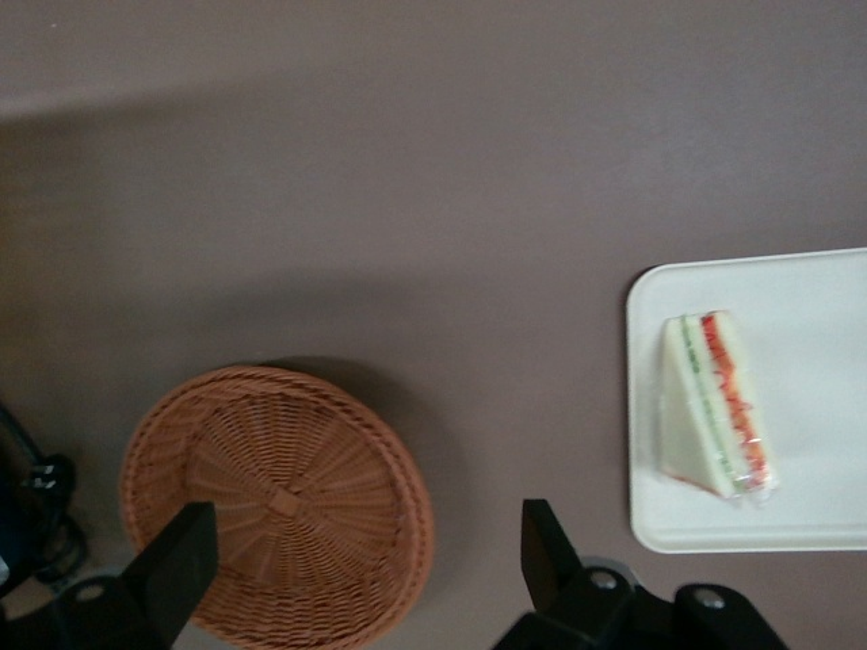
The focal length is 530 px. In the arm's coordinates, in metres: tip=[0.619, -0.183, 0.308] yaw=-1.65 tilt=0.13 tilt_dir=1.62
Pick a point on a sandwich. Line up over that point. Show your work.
Sandwich: pixel (711, 401)
Going straight down, the gripper lands at: (465, 328)
Gap right in the image ~ 0.190 m
Gap up in the image ~ -0.045 m
Image right, in the arm's axes = (cos(yaw), sin(yaw)) = (cos(-1.65), sin(-1.65)) = (-0.079, -0.997)
Image up, in the arm's axes = (-sin(yaw), cos(yaw)) = (0.997, -0.079)
Move = gap right * image right + gap up * image up = 0.190 * (-0.079, -0.997) + (-0.045) * (0.997, -0.079) = (-0.060, -0.186) m
New position = tip + move = (0.619, -0.183) + (-0.060, -0.186) = (0.559, -0.369) m
Distance to move = sqrt((-0.060)**2 + (-0.186)**2) = 0.195 m
Lined up before the move (within 0.02 m)? 0.195 >= 0.02, so no
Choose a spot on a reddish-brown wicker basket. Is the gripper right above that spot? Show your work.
Reddish-brown wicker basket: pixel (272, 503)
Going straight down, the gripper lands at: (465, 328)
Gap right in the image ~ -0.189 m
Gap up in the image ~ -0.173 m
Image right, in the arm's axes = (cos(yaw), sin(yaw)) = (cos(-1.65), sin(-1.65)) = (-0.079, -0.997)
Image up, in the arm's axes = (-sin(yaw), cos(yaw)) = (0.997, -0.079)
Move = gap right * image right + gap up * image up = -0.189 * (-0.079, -0.997) + (-0.173) * (0.997, -0.079) = (-0.158, 0.202) m
New position = tip + move = (0.619, -0.183) + (-0.158, 0.202) = (0.461, 0.019) m
Distance to move = sqrt((-0.158)**2 + 0.202**2) = 0.256 m
Lined up (within 0.02 m)? 0.256 >= 0.02, so no
